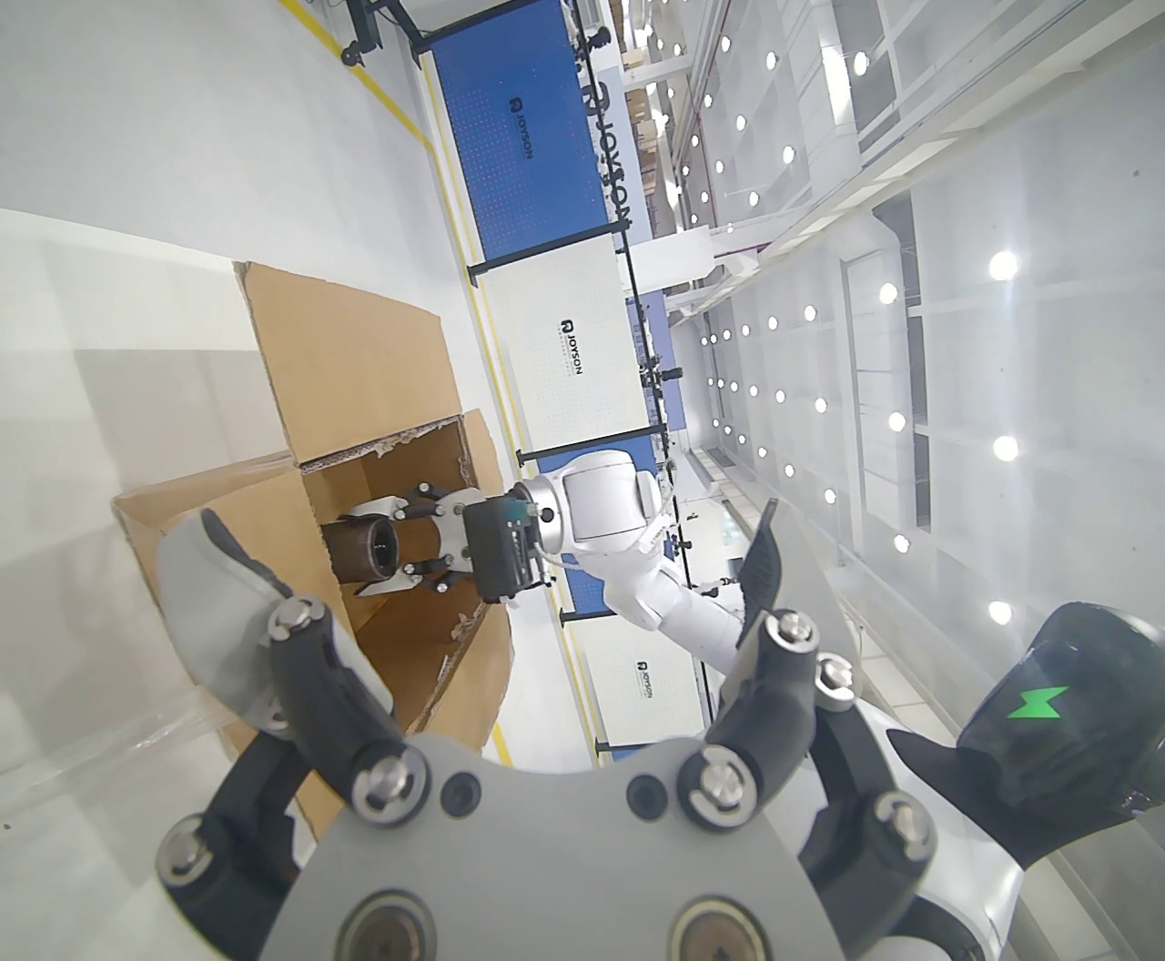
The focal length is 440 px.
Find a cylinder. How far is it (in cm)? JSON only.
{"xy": [365, 546], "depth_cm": 34.5}
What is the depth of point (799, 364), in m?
6.369
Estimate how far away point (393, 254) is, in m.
2.052
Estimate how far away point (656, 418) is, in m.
3.165
